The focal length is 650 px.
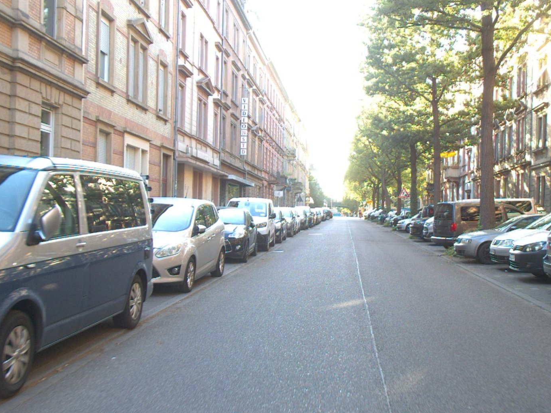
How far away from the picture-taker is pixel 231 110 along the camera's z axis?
45.7 m

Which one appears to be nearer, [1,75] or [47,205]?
[47,205]

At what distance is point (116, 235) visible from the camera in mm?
7334

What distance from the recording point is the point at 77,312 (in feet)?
20.5

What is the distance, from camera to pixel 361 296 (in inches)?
452

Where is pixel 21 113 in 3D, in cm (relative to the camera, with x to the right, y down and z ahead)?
(-620, -217, 1600)

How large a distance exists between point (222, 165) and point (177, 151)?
38.6 feet

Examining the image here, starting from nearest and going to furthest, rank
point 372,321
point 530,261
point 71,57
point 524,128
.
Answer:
point 372,321 < point 530,261 < point 71,57 < point 524,128

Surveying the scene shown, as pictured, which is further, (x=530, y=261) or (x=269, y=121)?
(x=269, y=121)

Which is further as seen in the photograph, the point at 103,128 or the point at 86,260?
the point at 103,128

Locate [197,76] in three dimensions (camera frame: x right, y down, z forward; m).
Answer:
(-4.16, -6.65, 34.77)

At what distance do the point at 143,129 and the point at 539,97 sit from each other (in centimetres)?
2525

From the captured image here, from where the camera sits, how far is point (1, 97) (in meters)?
15.3

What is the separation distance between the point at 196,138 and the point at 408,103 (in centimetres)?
1767

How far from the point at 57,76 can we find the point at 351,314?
11802mm

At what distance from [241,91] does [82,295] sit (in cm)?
4406

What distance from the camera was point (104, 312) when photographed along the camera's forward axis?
715cm

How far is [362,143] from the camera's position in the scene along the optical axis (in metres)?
70.8

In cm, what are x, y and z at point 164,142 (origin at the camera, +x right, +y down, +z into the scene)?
(-496, -273, 2913)

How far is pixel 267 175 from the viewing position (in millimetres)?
67412

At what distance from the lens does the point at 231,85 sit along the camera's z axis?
45754mm

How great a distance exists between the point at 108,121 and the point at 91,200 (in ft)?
51.0

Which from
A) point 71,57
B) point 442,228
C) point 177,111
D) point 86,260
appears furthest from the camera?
point 177,111
